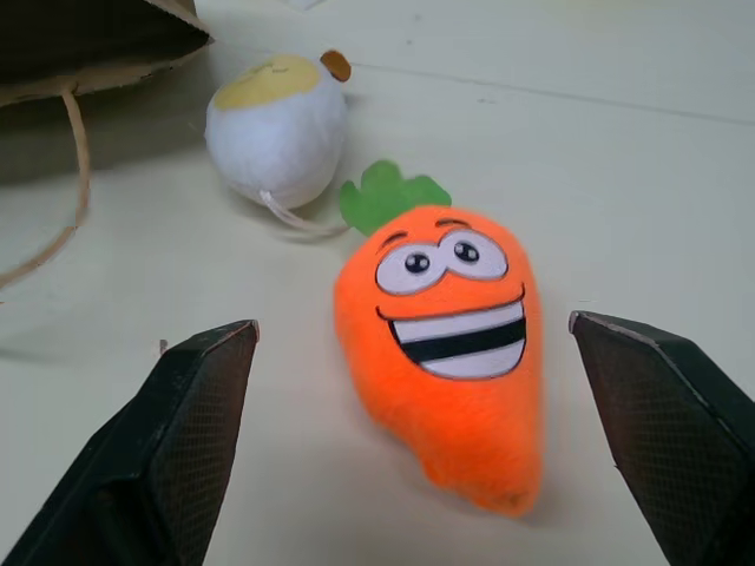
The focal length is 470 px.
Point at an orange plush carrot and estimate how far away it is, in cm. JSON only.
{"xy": [439, 321], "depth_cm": 13.9}
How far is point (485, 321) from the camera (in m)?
0.14
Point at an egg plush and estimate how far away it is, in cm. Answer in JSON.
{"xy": [276, 123], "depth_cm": 18.9}
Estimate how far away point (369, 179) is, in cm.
20.7
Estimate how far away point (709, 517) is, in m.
0.06
